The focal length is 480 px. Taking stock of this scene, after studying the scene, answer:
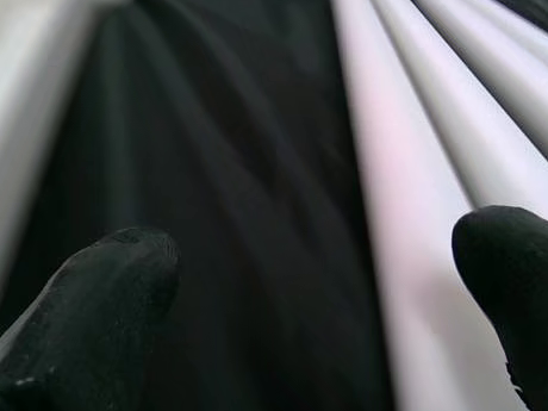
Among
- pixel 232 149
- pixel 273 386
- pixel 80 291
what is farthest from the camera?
pixel 232 149

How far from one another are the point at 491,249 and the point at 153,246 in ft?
0.201

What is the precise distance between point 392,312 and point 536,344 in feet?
0.179

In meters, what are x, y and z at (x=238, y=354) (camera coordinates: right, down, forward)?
(-0.010, 0.041, 0.135)

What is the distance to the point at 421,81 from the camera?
0.743ft

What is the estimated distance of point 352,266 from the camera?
0.536 feet

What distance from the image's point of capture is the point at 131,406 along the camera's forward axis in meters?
0.075

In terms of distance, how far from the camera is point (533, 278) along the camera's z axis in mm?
74

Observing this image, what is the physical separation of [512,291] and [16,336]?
0.074m

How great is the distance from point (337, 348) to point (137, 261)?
0.249 feet

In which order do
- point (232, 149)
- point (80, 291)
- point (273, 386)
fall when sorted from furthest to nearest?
point (232, 149) > point (273, 386) > point (80, 291)

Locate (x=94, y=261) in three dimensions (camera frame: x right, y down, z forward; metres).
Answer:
(-0.029, 0.009, 0.077)

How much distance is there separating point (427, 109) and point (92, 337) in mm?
184

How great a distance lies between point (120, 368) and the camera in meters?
0.070

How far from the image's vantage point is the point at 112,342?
0.069 meters

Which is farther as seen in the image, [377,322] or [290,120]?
[290,120]

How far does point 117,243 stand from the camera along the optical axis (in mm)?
84

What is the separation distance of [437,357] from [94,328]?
0.241 feet

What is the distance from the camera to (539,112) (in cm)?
20.1

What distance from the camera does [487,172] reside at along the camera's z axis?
16.8 centimetres

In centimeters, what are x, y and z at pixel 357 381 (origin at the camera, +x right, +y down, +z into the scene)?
(2.2, 4.7, 12.9)

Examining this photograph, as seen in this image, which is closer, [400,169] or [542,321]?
[542,321]

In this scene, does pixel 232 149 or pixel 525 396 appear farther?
pixel 232 149
